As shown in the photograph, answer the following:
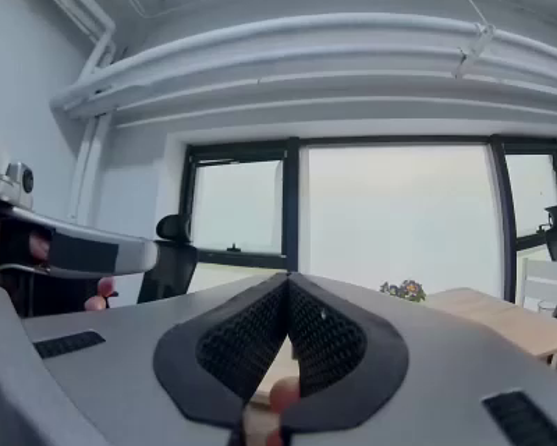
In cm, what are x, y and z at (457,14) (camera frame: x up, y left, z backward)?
(157.2, -146.5, -79.7)

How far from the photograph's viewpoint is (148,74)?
96.0 centimetres

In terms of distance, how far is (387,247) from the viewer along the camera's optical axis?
4.539 feet

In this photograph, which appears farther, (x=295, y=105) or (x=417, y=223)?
(x=417, y=223)

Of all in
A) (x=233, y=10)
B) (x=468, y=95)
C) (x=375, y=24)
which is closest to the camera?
(x=375, y=24)

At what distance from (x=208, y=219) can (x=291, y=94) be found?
3.773ft

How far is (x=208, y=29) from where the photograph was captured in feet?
4.116

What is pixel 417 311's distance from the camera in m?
0.075

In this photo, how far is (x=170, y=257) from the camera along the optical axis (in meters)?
1.221

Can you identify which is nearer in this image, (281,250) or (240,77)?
(240,77)

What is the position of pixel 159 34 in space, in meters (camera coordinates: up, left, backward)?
(1.784, 1.245, -1.391)

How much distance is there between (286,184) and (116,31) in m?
2.463

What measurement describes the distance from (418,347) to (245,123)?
141.0cm

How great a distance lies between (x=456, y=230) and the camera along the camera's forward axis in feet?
4.155

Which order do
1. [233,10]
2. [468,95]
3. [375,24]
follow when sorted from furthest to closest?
[233,10] → [468,95] → [375,24]

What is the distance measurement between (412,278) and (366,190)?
709mm

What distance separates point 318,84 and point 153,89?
43.66 inches

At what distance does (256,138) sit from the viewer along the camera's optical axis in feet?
4.866

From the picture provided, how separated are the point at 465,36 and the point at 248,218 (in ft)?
5.770

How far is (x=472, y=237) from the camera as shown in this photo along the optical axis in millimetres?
1232

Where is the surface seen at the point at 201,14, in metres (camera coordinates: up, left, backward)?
(1.879, 0.775, -1.289)

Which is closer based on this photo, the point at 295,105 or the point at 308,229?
the point at 295,105

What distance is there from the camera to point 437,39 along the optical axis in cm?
59.3
